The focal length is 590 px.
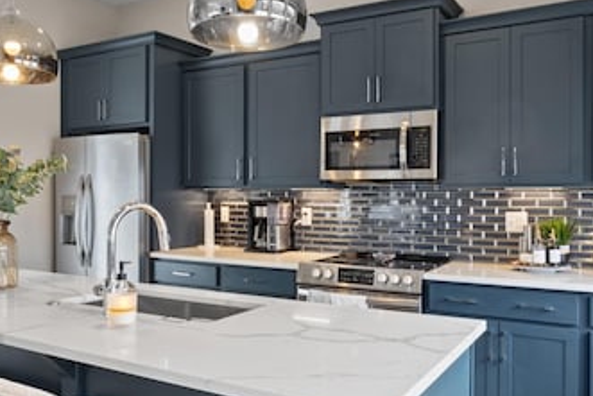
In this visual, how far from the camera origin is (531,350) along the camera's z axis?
3.04 meters

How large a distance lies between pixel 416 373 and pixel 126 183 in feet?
10.6

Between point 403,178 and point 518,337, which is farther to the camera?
point 403,178

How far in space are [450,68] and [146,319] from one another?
2.41m

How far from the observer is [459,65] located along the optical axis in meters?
3.53

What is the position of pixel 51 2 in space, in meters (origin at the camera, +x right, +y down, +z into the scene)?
(-2.01, -1.59, 4.77)

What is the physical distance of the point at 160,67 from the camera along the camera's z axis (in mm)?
4406

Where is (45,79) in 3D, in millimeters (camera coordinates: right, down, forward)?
(-1152, -541, 2673)

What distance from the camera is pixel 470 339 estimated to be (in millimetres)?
1780

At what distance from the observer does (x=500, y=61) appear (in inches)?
135

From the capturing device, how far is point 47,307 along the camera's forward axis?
2.20m

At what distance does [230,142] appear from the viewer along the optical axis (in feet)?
14.5

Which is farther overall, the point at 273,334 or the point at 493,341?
the point at 493,341

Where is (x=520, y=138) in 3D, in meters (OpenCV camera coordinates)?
(1.25, -0.33, 3.37)

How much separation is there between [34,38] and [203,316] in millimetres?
1384

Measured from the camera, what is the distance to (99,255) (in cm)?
428

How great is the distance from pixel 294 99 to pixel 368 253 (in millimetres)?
1178

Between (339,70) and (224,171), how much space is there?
118cm

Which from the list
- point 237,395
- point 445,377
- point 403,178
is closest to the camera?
point 237,395

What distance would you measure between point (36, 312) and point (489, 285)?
86.3 inches

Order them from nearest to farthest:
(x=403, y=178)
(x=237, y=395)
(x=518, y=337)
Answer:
(x=237, y=395) → (x=518, y=337) → (x=403, y=178)

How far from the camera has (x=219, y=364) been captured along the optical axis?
1469mm

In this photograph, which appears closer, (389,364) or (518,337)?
(389,364)
